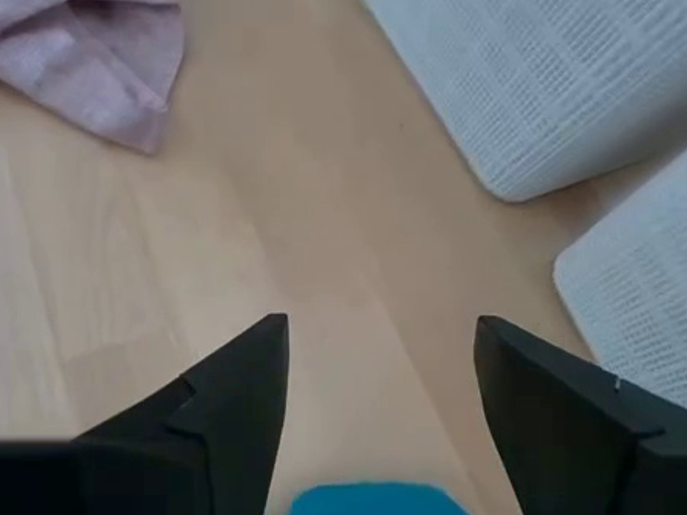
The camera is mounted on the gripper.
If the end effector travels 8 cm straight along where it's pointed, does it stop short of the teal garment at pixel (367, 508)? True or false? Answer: False.
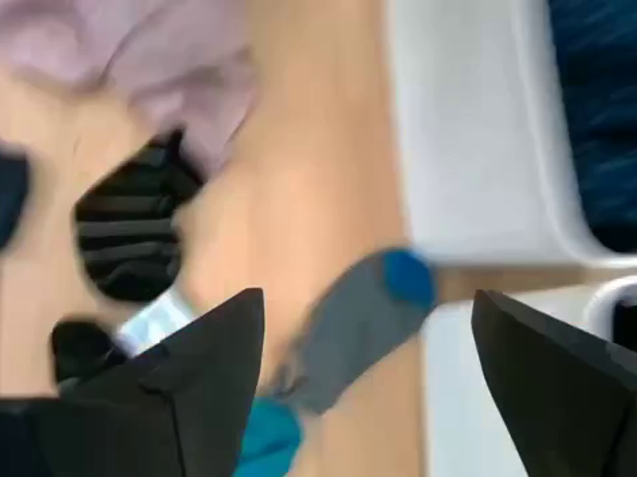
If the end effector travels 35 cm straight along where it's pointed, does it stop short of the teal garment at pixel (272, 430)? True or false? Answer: False.
